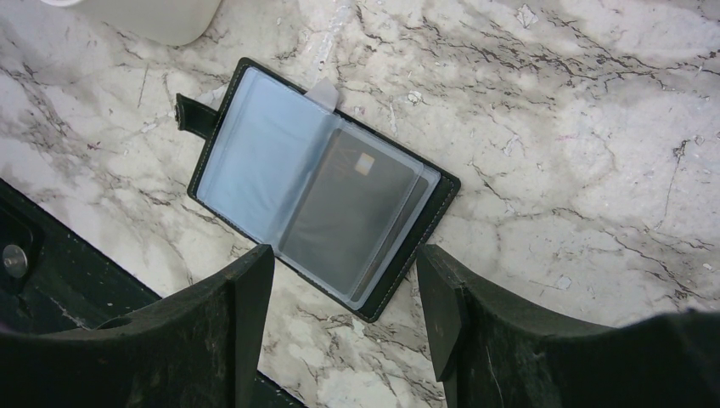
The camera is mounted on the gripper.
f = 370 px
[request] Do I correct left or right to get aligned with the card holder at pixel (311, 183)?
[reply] left
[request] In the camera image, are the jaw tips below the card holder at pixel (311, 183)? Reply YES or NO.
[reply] YES
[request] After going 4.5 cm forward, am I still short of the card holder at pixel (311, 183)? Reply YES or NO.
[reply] YES
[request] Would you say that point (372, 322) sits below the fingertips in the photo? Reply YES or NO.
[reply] YES
